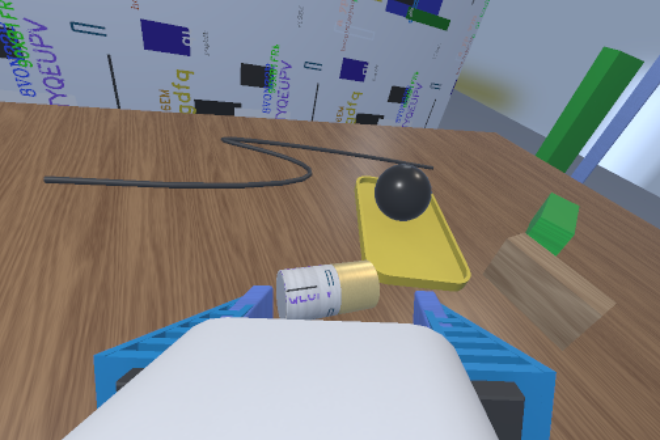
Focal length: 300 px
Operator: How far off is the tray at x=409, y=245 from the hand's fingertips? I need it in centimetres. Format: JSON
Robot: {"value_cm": 16.2}
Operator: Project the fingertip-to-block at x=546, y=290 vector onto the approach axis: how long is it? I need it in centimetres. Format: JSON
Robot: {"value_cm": 10.6}
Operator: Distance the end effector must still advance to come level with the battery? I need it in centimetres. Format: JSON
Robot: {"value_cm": 5.3}
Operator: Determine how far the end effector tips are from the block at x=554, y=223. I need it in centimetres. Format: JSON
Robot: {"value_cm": 26.5}
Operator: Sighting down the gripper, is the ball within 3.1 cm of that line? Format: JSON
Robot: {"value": false}
